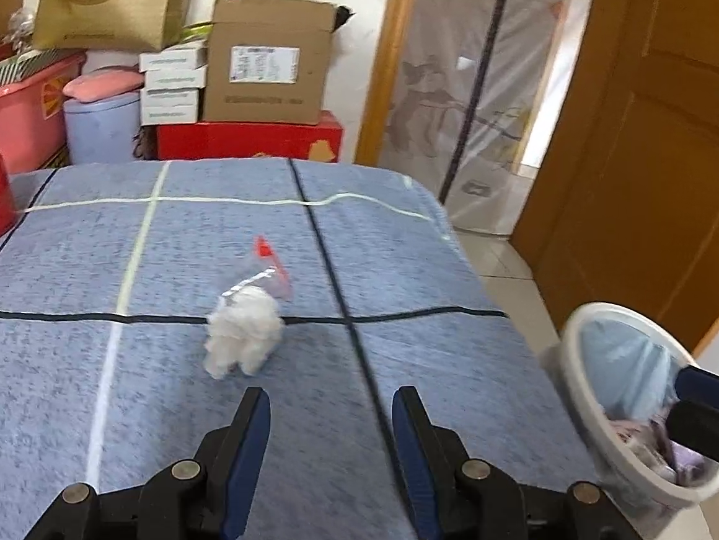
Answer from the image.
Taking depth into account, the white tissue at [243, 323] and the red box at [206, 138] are 64 cm apart.
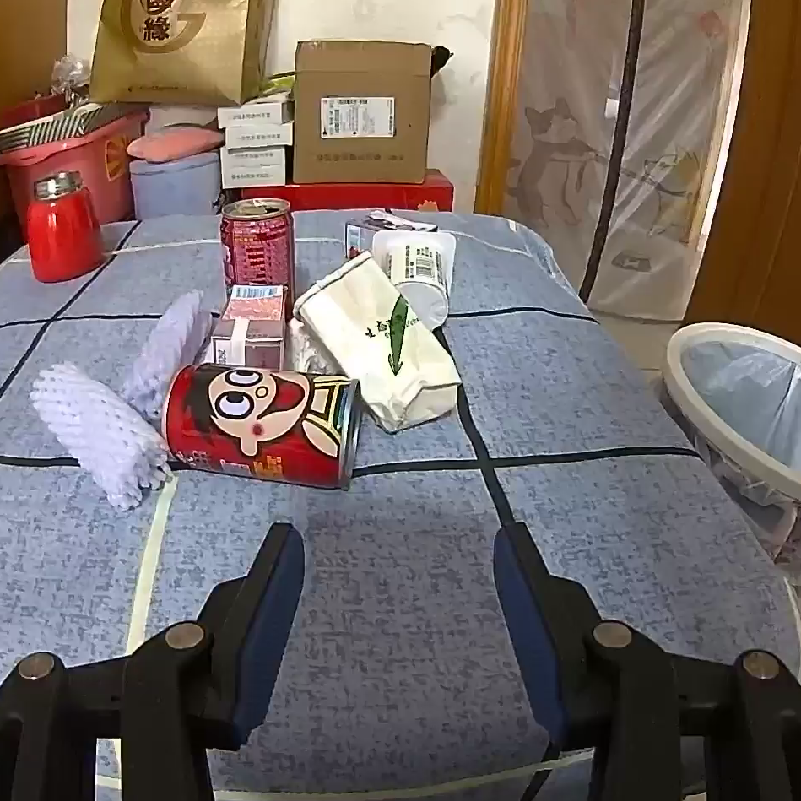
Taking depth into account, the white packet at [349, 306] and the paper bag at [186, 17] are 74 cm apart.
